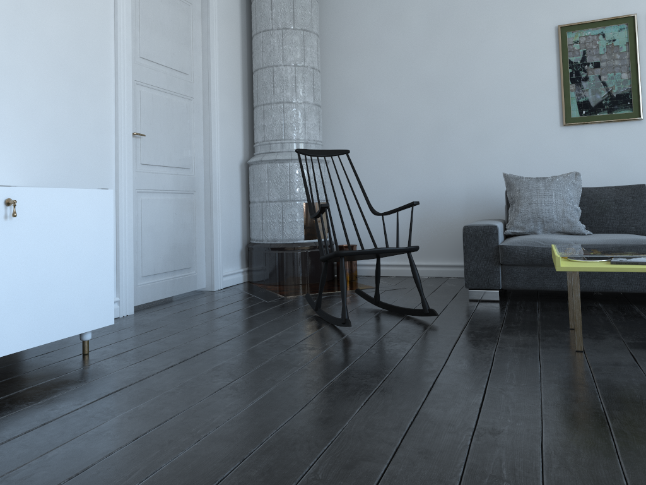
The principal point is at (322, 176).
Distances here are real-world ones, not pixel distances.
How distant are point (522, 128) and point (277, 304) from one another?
8.09 feet

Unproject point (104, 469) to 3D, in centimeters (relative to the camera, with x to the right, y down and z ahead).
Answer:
(-53, 71, 135)

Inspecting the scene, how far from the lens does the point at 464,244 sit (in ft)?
11.7

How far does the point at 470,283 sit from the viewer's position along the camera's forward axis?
3.53 metres

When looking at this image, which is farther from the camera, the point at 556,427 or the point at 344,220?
the point at 344,220

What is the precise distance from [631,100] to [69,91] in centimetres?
397

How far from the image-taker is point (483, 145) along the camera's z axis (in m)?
4.65

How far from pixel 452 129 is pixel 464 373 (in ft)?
9.83

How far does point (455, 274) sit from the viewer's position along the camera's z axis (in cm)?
467

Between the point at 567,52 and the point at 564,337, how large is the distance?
2714 mm

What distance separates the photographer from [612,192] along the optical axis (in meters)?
3.96

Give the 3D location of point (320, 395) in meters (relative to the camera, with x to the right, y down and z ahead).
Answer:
(-0.01, 0.73, 1.84)

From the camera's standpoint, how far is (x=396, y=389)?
1.87 m

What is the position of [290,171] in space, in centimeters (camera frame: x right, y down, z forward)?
(-27, -4, 457)

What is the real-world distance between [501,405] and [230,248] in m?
3.18

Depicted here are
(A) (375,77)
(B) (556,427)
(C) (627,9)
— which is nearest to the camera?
(B) (556,427)

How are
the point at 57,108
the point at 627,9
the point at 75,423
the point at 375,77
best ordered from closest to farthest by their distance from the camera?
the point at 75,423 < the point at 57,108 < the point at 627,9 < the point at 375,77

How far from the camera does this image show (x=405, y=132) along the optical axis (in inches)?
193

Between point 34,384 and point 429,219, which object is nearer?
point 34,384

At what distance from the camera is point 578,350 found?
7.50ft

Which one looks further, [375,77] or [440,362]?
[375,77]

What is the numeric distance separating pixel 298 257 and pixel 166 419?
2.86 m

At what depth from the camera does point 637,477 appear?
1237 mm
